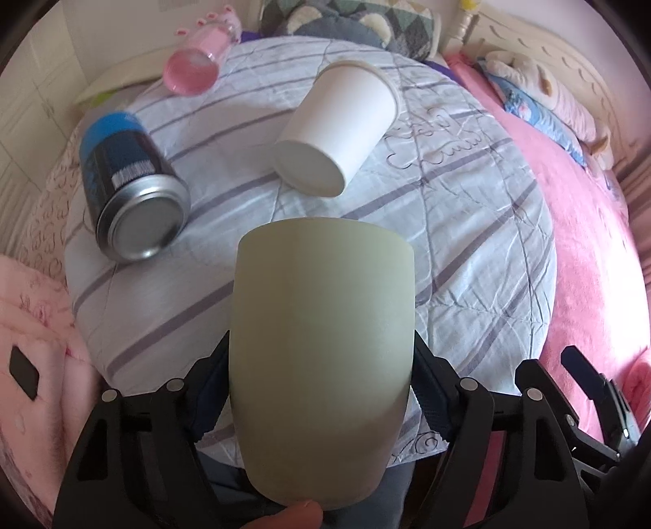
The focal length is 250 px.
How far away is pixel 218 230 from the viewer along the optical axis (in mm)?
152

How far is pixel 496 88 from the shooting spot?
612 mm

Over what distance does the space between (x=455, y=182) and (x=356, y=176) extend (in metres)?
0.095

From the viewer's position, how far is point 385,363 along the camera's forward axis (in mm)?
76

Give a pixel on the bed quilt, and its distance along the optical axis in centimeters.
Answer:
(468, 252), 16.3 centimeters

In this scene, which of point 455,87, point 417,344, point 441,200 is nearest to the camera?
point 417,344

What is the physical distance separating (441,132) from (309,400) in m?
0.272

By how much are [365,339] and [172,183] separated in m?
0.124

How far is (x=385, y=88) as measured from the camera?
0.141m

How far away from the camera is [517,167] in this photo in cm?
22.3

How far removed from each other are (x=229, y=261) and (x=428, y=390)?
0.126 meters

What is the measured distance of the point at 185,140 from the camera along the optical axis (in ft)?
0.587

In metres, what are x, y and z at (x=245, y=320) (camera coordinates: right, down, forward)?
(-0.025, 0.018, 0.080)

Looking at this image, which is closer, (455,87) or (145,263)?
(145,263)

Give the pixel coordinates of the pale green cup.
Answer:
[322, 346]

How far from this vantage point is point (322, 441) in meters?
0.067

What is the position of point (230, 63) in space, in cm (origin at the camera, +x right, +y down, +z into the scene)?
(-12.2, -27.8, 24.0)

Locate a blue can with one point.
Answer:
(130,187)

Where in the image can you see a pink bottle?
(195,61)

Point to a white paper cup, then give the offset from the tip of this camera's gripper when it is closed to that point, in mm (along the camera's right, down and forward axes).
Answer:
[338,130], offset (11, -114, 0)

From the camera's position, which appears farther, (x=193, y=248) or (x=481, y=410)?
(x=193, y=248)

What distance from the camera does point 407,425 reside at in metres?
0.120
